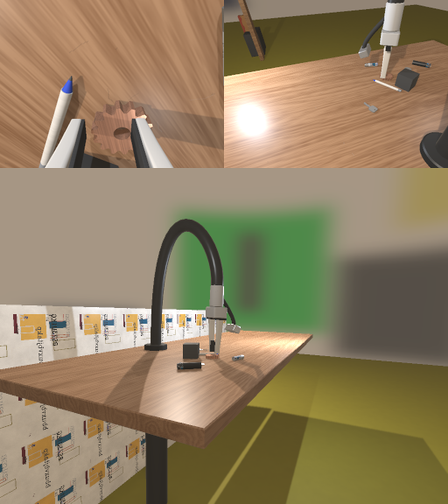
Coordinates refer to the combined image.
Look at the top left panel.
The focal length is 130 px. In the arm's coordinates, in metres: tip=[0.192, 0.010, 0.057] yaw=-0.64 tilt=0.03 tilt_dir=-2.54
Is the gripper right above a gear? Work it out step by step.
Gear: pixel (114, 122)
Going straight down, the gripper lands at: (108, 121)
Error right in the picture ≈ 0.004 m
Error up in the picture ≈ -0.001 m
Picture right, in the arm's axes = (cos(yaw), sin(yaw)) = (cos(-0.64), sin(-0.64)) = (0.802, -0.597)
Picture up, in the arm's axes = (-sin(yaw), cos(yaw)) = (0.597, 0.802)
Move = error right × picture right + error up × picture up = 0.004 × (0.802, -0.597) + (-0.001) × (0.597, 0.802) = (0.003, -0.003) m
Goal = tip + move = (0.192, 0.010) + (0.003, -0.003) = (0.195, 0.007) m
Length of the move = √(0.003² + (-0.003)²) = 0.004 m
Lined up (within 0.02 m)? 0.004 < 0.02, so yes
